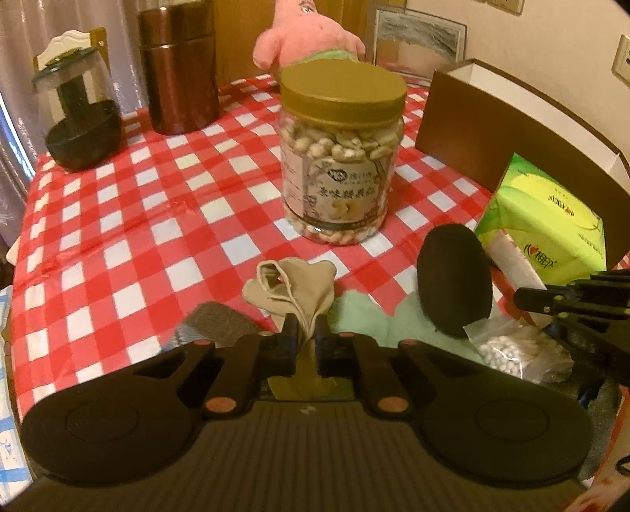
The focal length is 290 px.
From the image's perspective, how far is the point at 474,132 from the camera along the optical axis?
29.5 centimetres

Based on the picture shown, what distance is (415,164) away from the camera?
1.146 ft

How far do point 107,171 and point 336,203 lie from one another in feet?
1.022

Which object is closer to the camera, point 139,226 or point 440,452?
point 440,452

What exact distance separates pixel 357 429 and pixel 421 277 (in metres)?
0.167

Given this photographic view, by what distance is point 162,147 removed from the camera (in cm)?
35.2

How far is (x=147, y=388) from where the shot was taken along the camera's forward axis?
0.060 meters

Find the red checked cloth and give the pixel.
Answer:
(118, 221)

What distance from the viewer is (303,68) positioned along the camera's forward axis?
197 millimetres

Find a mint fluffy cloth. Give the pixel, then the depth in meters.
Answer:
(366, 319), 0.211 meters

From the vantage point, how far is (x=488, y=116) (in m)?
0.268

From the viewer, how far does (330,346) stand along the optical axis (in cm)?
10.1

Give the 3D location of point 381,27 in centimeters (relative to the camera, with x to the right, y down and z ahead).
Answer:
(15.0, -44.6, 45.5)

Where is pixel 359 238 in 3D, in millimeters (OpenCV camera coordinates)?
(47, -9, 263)

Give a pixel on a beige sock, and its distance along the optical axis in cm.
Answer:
(293, 284), 16.3 cm

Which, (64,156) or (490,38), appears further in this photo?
(490,38)

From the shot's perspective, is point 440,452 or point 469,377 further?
point 469,377

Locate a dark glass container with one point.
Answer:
(79, 114)

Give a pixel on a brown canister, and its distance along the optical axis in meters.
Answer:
(179, 67), 0.305 meters

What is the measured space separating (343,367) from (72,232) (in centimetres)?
32.1

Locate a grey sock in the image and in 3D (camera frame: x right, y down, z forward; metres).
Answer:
(219, 323), at (-0.058, 0.049, 0.183)

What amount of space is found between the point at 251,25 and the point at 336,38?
178 millimetres

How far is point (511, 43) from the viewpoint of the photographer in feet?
1.235
